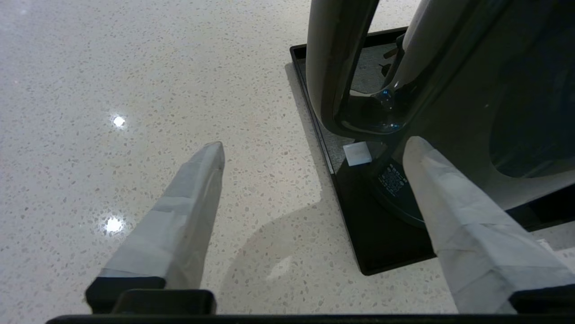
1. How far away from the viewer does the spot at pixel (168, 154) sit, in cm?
Approx. 29.3cm
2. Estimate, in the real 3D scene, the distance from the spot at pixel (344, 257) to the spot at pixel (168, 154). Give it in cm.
Approx. 19.5cm
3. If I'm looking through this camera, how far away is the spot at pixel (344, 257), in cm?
Approx. 24.8cm
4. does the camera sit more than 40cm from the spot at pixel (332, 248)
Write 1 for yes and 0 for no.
0
